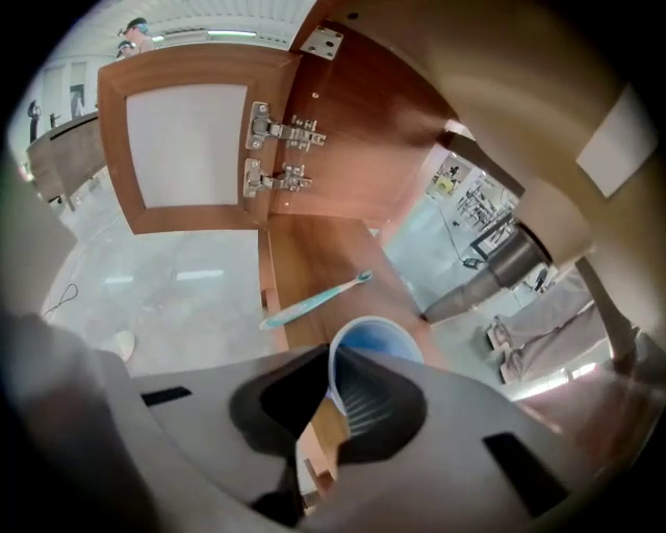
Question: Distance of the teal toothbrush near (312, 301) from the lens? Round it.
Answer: 19 centimetres, roughly.

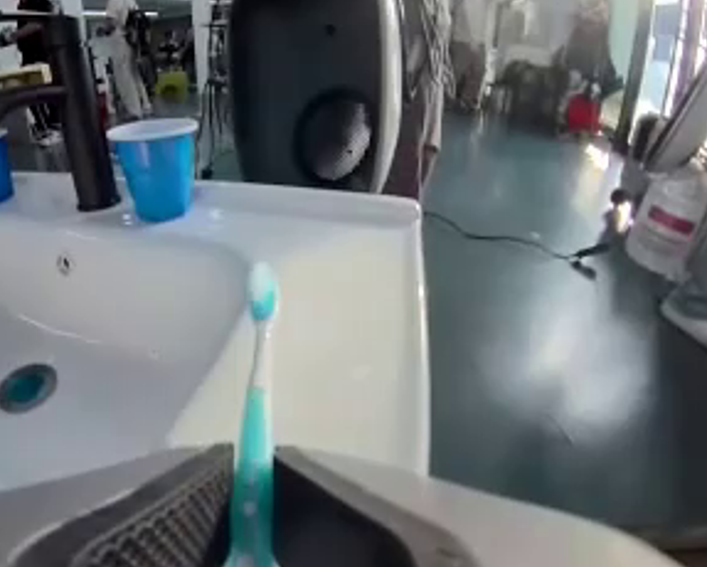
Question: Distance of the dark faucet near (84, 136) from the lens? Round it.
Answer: 25 centimetres, roughly.

